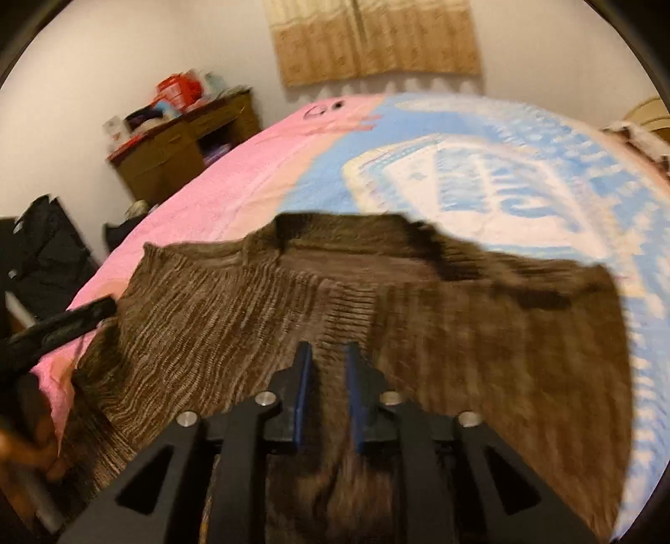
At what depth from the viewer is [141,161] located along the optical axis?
113.9 cm

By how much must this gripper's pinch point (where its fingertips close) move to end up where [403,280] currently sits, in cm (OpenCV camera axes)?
(4.6, -4.0, 2.7)

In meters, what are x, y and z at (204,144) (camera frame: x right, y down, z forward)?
(-0.896, -1.038, 1.510)

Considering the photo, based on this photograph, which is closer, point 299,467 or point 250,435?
point 250,435

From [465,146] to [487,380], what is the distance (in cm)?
35.4

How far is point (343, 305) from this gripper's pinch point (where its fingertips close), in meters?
0.033

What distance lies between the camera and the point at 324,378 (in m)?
0.118

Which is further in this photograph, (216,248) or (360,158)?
(360,158)

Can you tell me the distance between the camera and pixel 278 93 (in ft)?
5.470

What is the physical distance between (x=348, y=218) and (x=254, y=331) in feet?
0.365

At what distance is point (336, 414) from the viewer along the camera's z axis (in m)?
0.104

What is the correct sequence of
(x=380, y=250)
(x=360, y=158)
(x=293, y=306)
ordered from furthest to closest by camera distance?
(x=360, y=158), (x=380, y=250), (x=293, y=306)

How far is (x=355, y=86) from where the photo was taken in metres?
1.495

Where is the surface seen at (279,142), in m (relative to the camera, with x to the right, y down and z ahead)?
(-0.101, -0.304, 0.477)

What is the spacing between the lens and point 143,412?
0.114 m

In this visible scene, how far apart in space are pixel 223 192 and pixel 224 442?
1.150 feet

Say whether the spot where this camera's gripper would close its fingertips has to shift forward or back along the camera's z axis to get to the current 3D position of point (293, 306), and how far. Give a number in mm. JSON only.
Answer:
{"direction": "forward", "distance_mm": 27}

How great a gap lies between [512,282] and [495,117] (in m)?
0.623

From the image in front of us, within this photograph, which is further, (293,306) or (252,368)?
(293,306)

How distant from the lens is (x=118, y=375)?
13.3 centimetres

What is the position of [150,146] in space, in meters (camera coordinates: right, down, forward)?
(-1.019, -0.810, 1.052)

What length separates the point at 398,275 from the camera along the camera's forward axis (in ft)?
0.530

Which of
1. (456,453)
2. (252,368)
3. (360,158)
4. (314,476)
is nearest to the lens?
(456,453)

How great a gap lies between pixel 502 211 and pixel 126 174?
1.993m

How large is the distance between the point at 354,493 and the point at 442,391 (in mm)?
59

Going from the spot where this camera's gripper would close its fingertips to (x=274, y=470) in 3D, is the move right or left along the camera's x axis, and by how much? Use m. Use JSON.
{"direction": "left", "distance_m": 0.024}

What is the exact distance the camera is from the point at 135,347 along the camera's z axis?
150 mm
